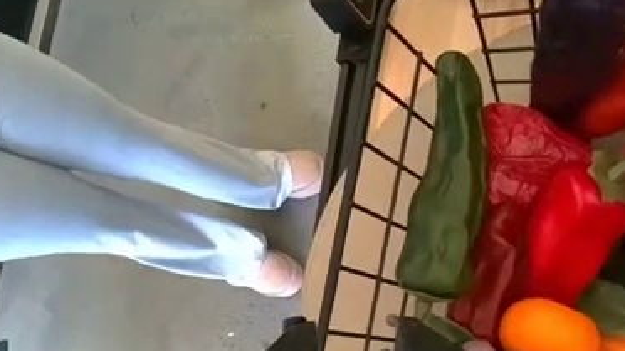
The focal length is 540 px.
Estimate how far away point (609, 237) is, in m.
0.237
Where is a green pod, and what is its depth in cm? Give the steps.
Location: (452, 192)
Endpoints: (426, 172), (486, 182)
Apparent size = sqrt((486 - 426)^2 + (182 - 172)^2) = 61 px
True size ≈ 2.9 cm
Distance from the camera = focal length * true size / apparent size = 540 * 2.9 / 61 = 25.7 cm
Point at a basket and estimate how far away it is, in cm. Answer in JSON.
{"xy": [447, 17], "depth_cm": 36.7}
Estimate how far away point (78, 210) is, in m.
0.784
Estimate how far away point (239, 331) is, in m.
1.217
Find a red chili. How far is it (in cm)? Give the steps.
Location: (578, 222)
Endpoints: (526, 294), (600, 190)
Apparent size = sqrt((600 - 526)^2 + (294 - 190)^2) = 128 px
True size ≈ 5.9 cm
Distance from the camera = focal length * true size / apparent size = 540 * 5.9 / 128 = 24.9 cm
